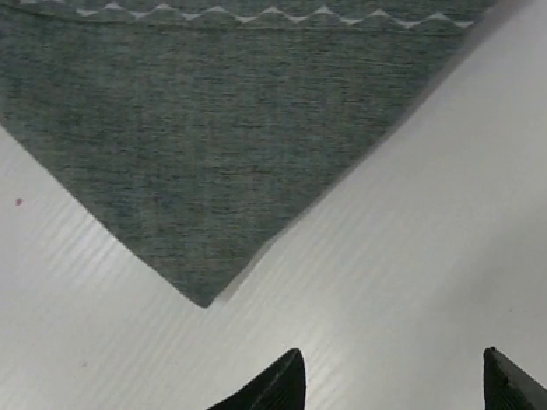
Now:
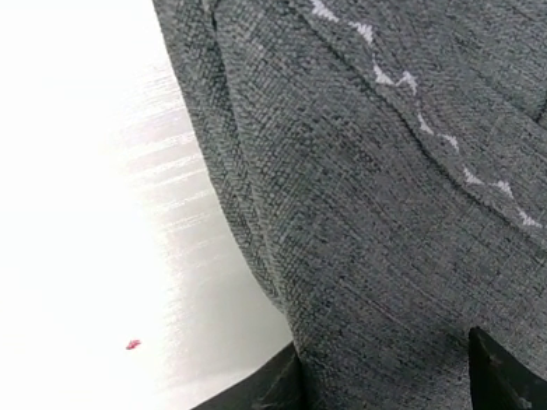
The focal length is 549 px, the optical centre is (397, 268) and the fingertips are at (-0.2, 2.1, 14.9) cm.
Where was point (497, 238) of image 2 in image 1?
[129, 36]
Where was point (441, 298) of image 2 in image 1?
[114, 88]
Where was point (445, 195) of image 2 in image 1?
[76, 30]
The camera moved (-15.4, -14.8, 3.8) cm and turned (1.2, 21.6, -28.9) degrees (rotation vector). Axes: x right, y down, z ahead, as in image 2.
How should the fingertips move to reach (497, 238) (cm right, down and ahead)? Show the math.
In image 1: (129, 36)
Lens distortion: small
With the camera's turn undone = (129, 36) rotated by (-1.2, -21.6, 28.9) degrees = (21, -190)
Shift in x = 21 - 497 = -476 px
Pixels from centre = 21 - 397 = -376 px
Depth = (focal length × move right - pixels from centre × move ahead) / shift = (549 × (-15.4) - (-376) × 3.8) / (-476) = (-8454.6 - (-1428.8)) / (-476) = -7025.8 / (-476) = 14.8 cm
Right of the camera = (x - centre x) × depth / focal length = (497 - 397) × 14.8 / 549 = 2.7 cm
Down from the camera = (y - centre y) × depth / focal length = (238 - 268) × 14.8 / 549 = -0.8 cm
From the fingertips = (right, down, depth) - fingertips = (2.7, -0.8, 14.8) - (-0.2, 2.1, 14.9) = (2.9, -2.9, -0.1) cm
If I closed now, would that point be between the fingertips? no
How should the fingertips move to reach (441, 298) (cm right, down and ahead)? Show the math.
In image 1: (114, 88)
Lens distortion: small
With the camera's turn undone = (114, 88) rotated by (-1.2, -21.6, 28.9) degrees = (-35, -153)
Shift in x = -35 - 441 = -476 px
Pixels from centre = -35 - 397 = -432 px
Depth = (focal length × move right - pixels from centre × move ahead) / shift = (549 × (-15.4) - (-432) × 3.8) / (-476) = (-8454.6 - (-1641.6)) / (-476) = -6813 / (-476) = 14.3 cm
Right of the camera = (x - centre x) × depth / focal length = (441 - 397) × 14.3 / 549 = 1.1 cm
Down from the camera = (y - centre y) × depth / focal length = (298 - 268) × 14.3 / 549 = 0.8 cm
From the fingertips = (right, down, depth) - fingertips = (1.1, 0.8, 14.3) - (-0.2, 2.1, 14.9) = (1.3, -1.3, -0.6) cm
If I closed now, would that point be between the fingertips? maybe
